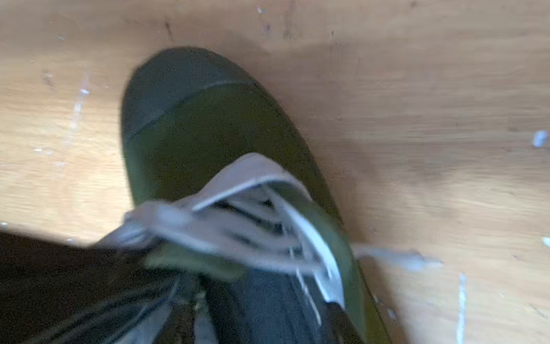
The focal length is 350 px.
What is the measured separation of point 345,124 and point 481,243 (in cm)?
8.5

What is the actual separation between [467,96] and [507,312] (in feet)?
0.322

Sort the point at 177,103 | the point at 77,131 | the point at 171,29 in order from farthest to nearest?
the point at 77,131 > the point at 171,29 > the point at 177,103

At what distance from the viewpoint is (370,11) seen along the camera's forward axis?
0.200 m

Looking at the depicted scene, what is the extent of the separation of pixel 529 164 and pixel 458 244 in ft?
0.161

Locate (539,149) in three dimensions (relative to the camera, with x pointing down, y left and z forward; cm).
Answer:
(-1.2, -12.6, 18.0)

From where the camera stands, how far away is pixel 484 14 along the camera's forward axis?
0.608 ft

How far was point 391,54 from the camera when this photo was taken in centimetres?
19.7

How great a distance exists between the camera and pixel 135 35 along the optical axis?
244 millimetres

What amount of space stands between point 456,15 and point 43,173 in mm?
301

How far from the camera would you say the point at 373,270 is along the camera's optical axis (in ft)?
0.655

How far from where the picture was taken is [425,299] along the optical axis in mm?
193

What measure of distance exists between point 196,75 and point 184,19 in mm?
73

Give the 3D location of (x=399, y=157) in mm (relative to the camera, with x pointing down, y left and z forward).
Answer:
(-9, -66, 196)

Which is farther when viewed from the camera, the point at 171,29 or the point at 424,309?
the point at 171,29

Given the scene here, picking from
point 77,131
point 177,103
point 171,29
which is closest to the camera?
point 177,103

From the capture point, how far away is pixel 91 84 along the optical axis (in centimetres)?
25.3

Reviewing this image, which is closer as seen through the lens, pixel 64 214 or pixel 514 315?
pixel 514 315

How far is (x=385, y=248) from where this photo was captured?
198 mm

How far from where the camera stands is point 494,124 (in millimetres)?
185

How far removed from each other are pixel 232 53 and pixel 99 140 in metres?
0.119

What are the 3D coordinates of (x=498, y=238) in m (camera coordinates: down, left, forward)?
(0.028, -0.107, 0.185)
